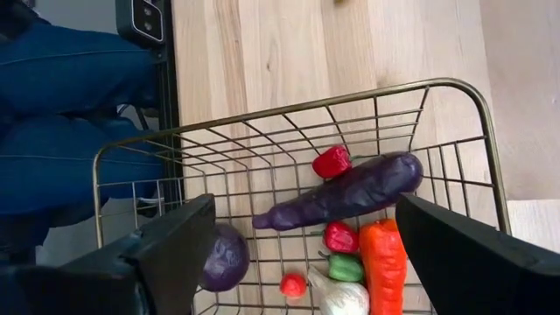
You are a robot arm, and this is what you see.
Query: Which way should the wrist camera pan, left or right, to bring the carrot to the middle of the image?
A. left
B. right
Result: B
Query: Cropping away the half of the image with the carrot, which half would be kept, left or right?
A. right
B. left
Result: B
